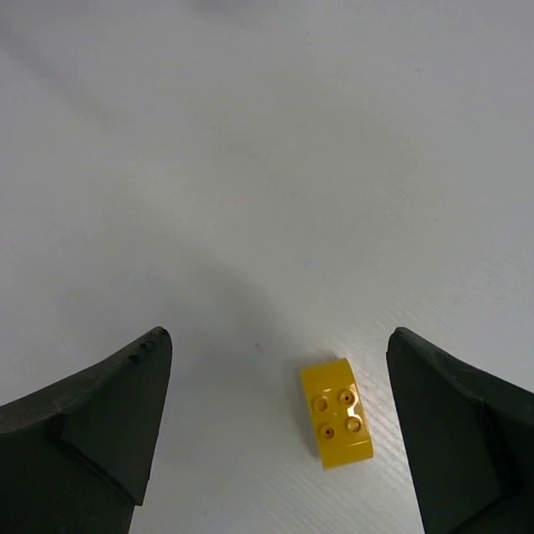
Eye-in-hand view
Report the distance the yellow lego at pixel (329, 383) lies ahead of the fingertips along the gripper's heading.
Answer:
about 4 centimeters
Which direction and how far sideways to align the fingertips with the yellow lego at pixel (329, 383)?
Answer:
3 centimeters right
